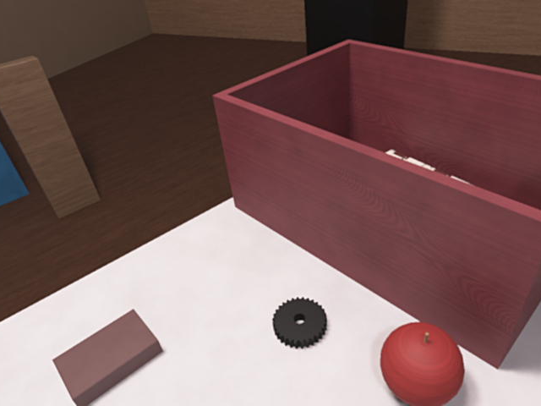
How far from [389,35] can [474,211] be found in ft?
6.125

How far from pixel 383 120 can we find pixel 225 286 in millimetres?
358

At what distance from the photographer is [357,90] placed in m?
0.650

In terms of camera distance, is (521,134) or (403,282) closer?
(403,282)

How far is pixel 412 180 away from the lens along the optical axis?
0.334 m

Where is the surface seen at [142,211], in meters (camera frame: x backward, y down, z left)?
(-1.807, 0.038, 0.546)

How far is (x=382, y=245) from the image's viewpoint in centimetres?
40.0

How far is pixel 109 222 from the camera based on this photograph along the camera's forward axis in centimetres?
177.4

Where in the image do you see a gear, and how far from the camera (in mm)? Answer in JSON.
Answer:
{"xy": [303, 330], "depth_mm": 408}

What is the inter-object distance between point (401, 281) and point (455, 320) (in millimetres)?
60

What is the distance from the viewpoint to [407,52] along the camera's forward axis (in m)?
0.561

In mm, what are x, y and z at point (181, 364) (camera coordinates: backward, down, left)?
(-408, 157, 86)

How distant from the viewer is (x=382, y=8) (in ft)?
6.010

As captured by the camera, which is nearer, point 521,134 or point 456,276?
point 456,276

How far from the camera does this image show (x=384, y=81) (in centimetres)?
60.4

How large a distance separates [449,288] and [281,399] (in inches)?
7.07

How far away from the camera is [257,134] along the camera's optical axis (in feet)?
1.541

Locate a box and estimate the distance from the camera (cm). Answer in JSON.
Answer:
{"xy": [106, 358], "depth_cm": 40.0}

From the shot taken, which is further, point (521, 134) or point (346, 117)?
point (346, 117)
